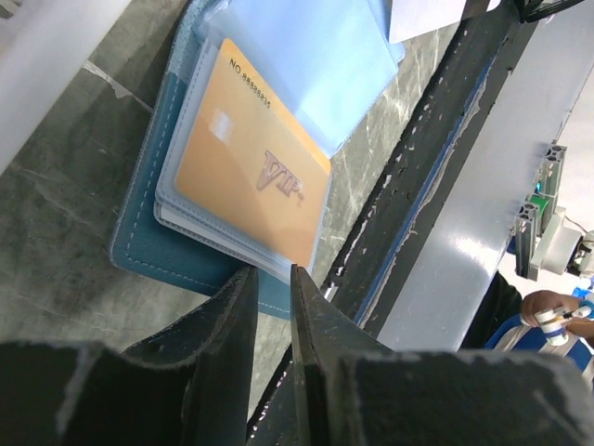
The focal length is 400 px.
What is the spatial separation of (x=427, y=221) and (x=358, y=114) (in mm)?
180

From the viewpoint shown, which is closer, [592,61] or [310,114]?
[310,114]

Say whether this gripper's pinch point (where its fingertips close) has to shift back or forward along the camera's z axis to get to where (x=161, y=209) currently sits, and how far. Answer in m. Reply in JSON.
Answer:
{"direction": "back", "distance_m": 0.041}

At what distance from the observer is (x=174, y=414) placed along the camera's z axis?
5.3 centimetres

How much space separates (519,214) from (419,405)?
0.78m

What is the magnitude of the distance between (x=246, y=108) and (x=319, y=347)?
0.297 feet

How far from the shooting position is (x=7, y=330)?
0.12m

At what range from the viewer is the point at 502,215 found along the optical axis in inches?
23.63

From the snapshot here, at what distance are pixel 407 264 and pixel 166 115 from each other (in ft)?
0.92

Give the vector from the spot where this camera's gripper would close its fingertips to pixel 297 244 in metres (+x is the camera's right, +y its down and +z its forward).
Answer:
(0.009, -0.009, 0.020)

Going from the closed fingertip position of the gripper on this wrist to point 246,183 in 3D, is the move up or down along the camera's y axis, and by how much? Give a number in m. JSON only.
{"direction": "up", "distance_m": 0.032}

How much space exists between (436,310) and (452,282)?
4.3 cm

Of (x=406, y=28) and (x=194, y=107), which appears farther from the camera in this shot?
(x=406, y=28)

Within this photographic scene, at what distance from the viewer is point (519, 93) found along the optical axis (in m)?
0.44

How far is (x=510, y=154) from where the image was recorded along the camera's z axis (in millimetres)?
507

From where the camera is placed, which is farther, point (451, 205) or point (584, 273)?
point (584, 273)

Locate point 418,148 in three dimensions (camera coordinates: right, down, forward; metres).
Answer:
(0.088, -0.054, 0.293)

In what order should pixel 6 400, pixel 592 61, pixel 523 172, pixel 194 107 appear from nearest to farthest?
pixel 6 400
pixel 194 107
pixel 523 172
pixel 592 61

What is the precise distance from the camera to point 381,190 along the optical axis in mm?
274

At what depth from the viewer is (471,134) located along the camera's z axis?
35.7 centimetres

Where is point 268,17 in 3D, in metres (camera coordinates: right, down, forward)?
(-0.010, -0.072, 0.139)

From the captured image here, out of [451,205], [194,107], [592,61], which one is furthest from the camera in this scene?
[592,61]

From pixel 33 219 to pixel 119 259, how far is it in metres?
0.03

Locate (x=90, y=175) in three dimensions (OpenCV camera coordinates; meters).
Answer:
(-0.063, -0.015, 0.122)

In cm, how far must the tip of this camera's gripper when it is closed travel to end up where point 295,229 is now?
2.5

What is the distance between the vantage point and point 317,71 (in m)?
0.17

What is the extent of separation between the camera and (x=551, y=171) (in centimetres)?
74.5
